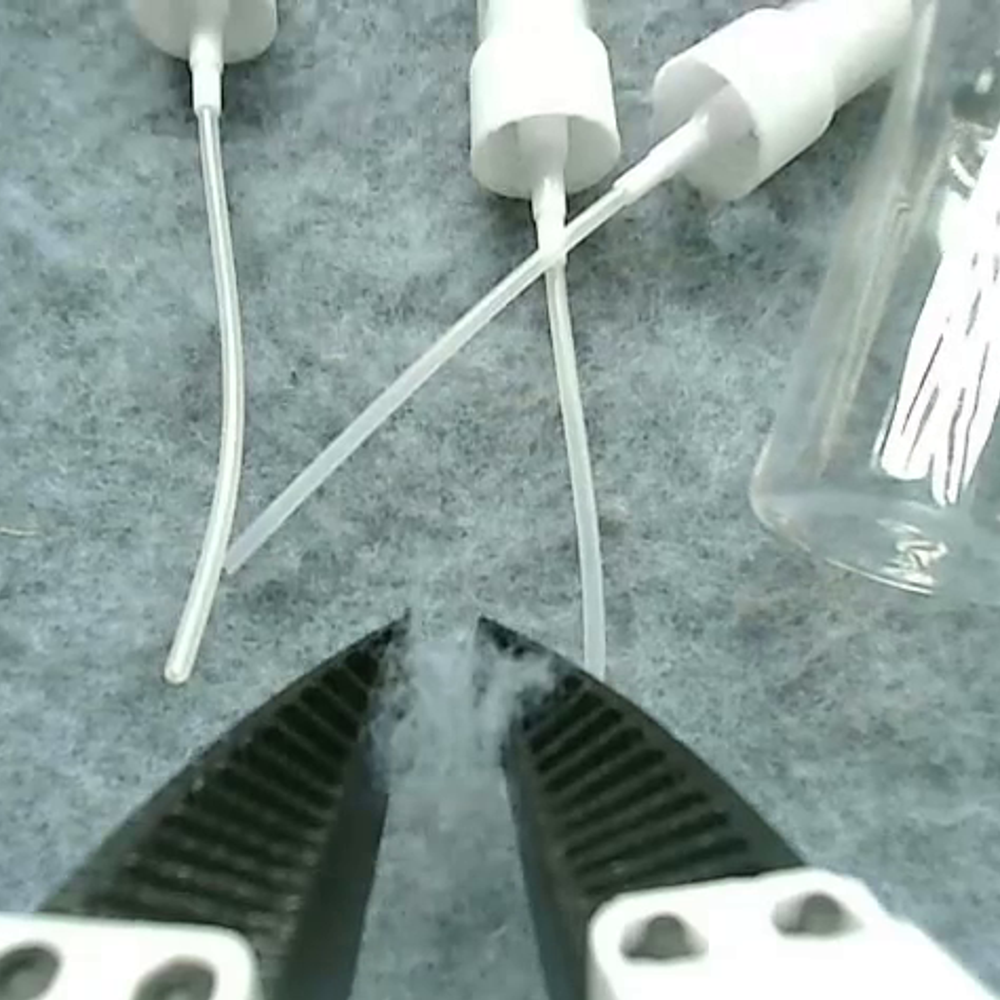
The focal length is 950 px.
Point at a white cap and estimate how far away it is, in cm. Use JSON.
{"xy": [541, 64], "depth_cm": 14.4}
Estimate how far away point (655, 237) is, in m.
0.158
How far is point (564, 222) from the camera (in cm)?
15.9
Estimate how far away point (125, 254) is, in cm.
16.1
